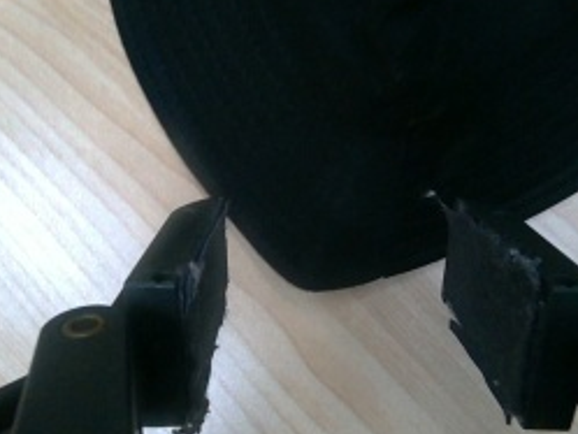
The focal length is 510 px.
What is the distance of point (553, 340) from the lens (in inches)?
2.85

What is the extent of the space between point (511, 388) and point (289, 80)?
132 mm

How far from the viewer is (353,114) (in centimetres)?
17.8

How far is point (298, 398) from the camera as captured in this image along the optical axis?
181 mm

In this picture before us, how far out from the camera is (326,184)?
0.580ft

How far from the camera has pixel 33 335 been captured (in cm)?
18.2

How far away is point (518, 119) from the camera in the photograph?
7.21 inches

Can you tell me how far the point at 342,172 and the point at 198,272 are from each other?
0.11 metres

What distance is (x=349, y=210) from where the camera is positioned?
0.18 meters

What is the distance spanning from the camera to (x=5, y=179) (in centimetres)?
18.7

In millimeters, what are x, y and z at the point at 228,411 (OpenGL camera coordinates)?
(-22, -70, -180)

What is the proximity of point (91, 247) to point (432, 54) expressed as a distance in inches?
5.63

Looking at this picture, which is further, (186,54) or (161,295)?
(186,54)

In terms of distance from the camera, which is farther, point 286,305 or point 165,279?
point 286,305

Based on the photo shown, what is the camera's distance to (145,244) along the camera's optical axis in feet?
0.61

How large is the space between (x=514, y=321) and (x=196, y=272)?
0.05m

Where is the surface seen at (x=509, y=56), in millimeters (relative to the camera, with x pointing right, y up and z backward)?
(81, 59, -184)

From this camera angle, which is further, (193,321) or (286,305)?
(286,305)

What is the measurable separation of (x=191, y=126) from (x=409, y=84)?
80mm

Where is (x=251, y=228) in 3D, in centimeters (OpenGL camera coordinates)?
(-1.3, -0.4, -17.7)
